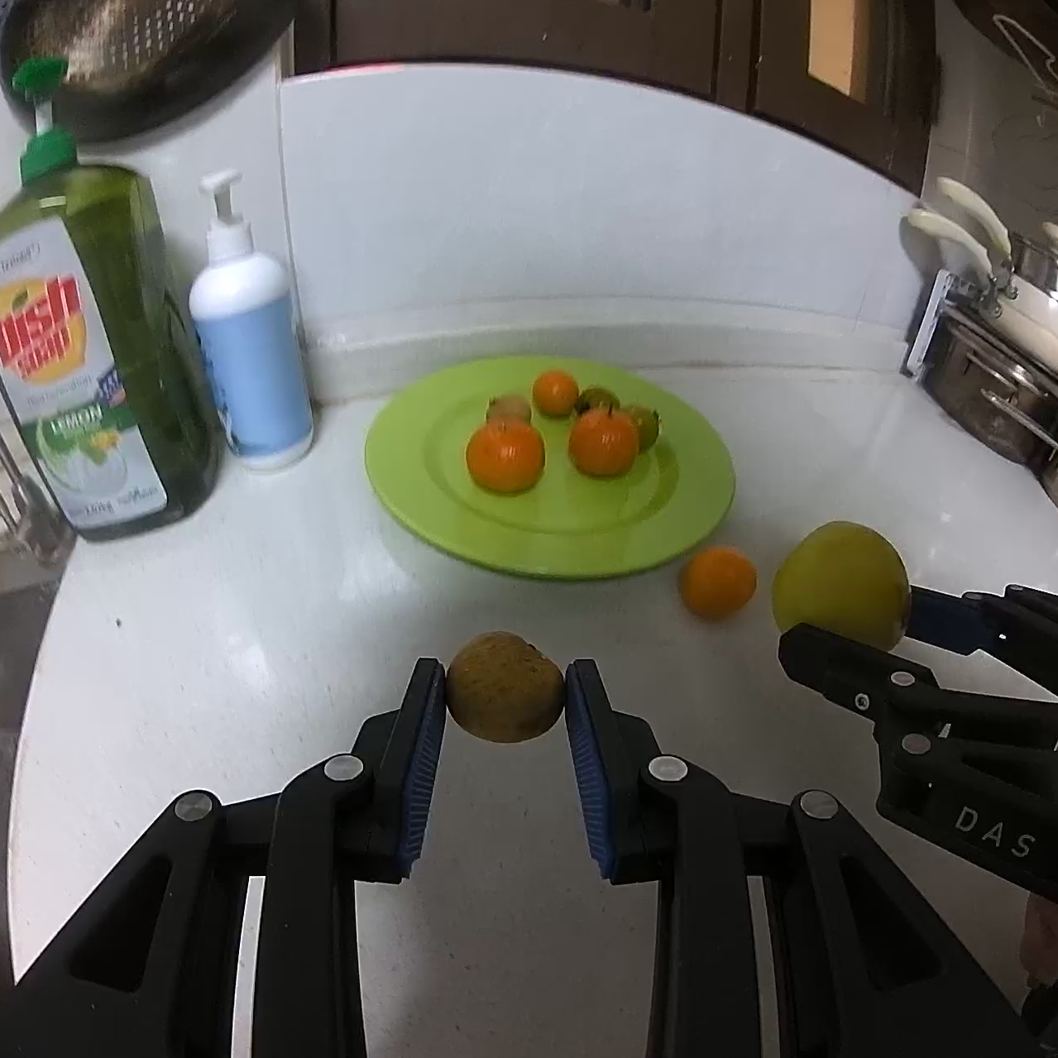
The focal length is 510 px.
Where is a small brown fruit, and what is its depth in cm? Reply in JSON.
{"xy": [505, 699], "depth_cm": 10.8}
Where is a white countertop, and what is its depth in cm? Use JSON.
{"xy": [262, 643], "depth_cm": 21.2}
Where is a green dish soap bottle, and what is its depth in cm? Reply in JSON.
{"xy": [98, 353], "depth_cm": 17.7}
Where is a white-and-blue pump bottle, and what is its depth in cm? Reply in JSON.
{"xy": [251, 348], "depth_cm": 23.8}
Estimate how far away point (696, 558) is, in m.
0.223
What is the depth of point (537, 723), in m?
0.110
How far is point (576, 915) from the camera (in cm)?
13.8
